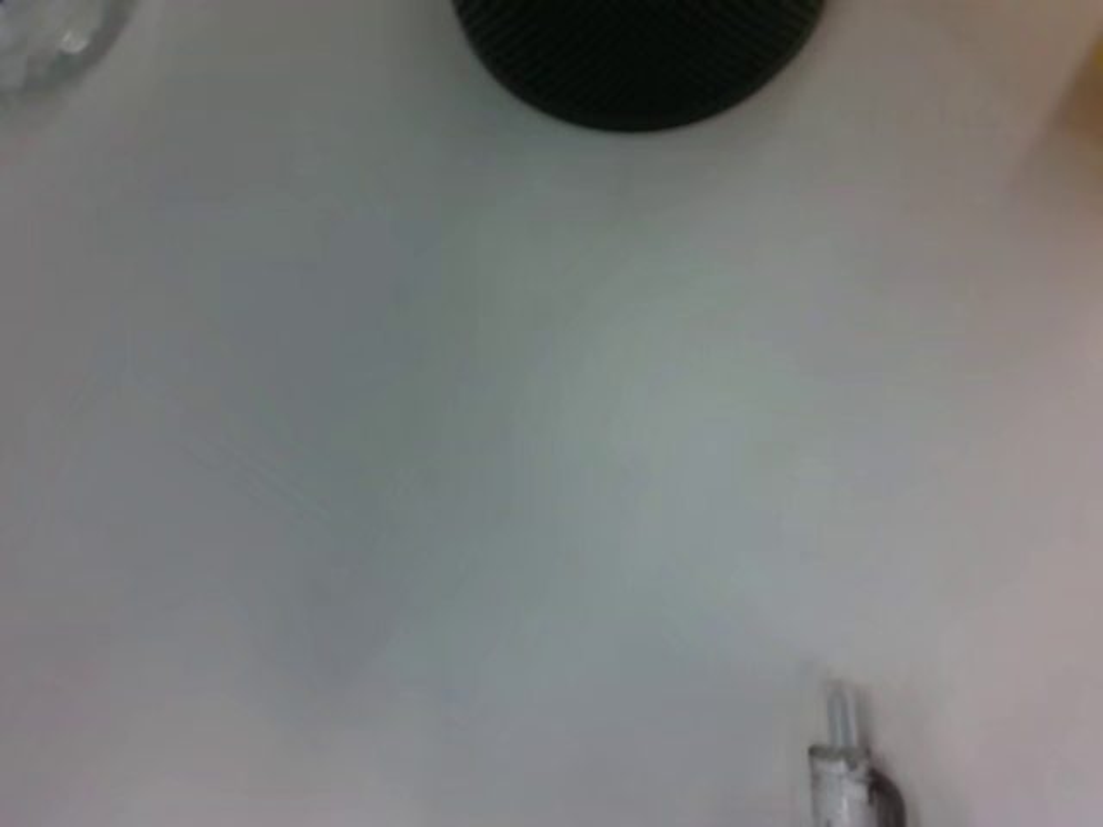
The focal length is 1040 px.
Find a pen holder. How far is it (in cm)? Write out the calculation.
Position in the image: (640, 62)
Opposite edges: (485, 66), (785, 66)
Apparent size = 785 - 485 = 300 px
Physical size ≈ 6.1 cm
Depth = focal length × physical size / apparent size = 1040 × 6.1 / 300 = 21.1 cm
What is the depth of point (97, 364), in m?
0.22
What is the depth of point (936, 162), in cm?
20.9
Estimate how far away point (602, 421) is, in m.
0.20
